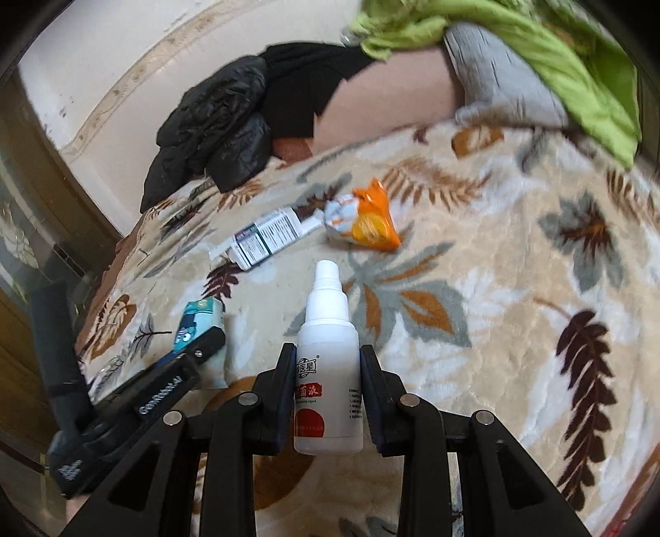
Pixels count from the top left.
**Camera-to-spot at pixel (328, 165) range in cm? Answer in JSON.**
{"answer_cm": 42}

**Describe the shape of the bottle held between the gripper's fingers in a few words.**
Cylindrical with a tapered top

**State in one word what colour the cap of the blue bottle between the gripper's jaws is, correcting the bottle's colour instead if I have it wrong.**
White

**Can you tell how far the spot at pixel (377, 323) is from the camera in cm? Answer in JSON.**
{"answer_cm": 20}

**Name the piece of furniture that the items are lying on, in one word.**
Bed

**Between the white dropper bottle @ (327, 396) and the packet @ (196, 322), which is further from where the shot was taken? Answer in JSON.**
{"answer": "packet"}

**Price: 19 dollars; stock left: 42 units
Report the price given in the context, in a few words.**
19 dollars

